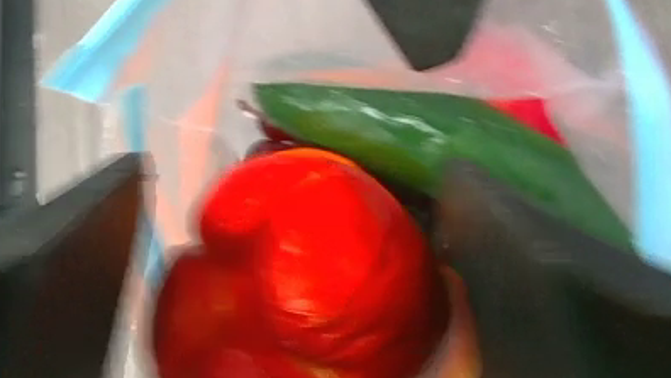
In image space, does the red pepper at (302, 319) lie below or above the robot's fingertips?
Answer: Below
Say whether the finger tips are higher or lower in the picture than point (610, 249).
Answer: Higher
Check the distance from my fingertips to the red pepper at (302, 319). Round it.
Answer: Around 4 cm
